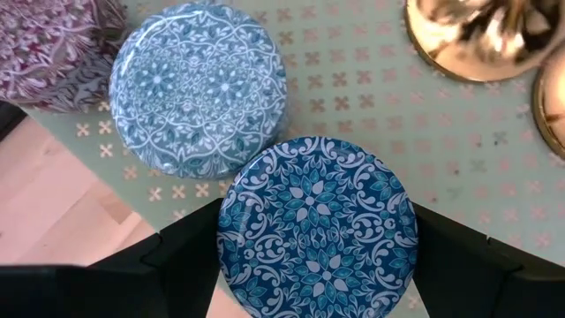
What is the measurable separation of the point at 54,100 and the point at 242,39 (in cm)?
7.9

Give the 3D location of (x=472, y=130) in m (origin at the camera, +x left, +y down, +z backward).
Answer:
(-0.084, -0.014, -0.127)

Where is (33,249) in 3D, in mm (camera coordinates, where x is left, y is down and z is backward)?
(243, 85, -273)

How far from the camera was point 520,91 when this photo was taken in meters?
0.127

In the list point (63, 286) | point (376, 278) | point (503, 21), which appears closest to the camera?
point (63, 286)

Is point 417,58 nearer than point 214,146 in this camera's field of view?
No

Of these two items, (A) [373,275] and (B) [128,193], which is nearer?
(A) [373,275]

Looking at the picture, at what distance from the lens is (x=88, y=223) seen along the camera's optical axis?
0.274 m

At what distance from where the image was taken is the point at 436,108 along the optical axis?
129 mm

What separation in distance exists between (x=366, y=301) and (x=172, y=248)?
58 millimetres

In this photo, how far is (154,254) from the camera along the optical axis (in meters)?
0.063

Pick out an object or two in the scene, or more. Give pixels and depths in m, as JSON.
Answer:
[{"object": "dark blue disc", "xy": [317, 216], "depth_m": 0.086}, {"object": "light blue disc", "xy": [195, 88], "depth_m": 0.093}]

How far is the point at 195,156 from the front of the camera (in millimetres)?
93

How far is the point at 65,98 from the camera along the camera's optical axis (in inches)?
4.38

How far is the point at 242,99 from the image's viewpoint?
9.3 cm

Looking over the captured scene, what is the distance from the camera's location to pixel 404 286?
8.5cm

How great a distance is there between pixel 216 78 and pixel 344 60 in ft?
0.219

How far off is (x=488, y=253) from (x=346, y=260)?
1.41 inches
